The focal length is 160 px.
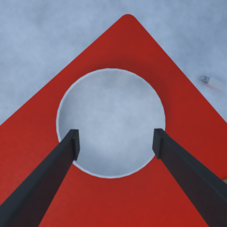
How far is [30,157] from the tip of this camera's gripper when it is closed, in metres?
0.146

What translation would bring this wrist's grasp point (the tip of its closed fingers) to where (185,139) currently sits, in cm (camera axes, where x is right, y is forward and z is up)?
(11.4, 10.2, -1.7)

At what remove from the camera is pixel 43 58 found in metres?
0.226

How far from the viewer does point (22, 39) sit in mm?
222

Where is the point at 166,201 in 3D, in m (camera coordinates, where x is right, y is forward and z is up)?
(0.085, 0.250, -0.140)

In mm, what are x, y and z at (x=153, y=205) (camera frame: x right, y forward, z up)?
(64, 248, -146)

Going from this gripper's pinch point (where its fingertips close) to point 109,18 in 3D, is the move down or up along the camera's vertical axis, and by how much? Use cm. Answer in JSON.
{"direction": "up", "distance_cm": 17.1}

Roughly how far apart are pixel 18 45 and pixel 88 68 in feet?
0.337

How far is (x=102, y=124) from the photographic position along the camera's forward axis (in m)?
0.233

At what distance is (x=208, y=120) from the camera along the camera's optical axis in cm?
25.9

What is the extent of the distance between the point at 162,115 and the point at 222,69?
0.481 ft

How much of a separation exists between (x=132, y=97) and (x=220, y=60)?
0.168 metres

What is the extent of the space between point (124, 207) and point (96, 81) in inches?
7.70

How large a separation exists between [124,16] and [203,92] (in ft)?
0.578

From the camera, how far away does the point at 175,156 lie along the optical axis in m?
0.114

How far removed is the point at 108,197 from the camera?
23.8 cm

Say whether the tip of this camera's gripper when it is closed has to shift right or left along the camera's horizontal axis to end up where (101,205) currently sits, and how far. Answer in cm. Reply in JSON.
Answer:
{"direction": "left", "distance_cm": 2.0}

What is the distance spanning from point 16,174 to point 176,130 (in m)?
0.249

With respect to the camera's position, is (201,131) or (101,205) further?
(201,131)

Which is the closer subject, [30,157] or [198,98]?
[30,157]

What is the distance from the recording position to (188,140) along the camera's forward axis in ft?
0.836

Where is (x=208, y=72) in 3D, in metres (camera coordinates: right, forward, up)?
(0.159, 0.260, 0.069)

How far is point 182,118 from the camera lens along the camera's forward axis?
25.3cm

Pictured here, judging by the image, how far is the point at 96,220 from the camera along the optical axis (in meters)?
0.236
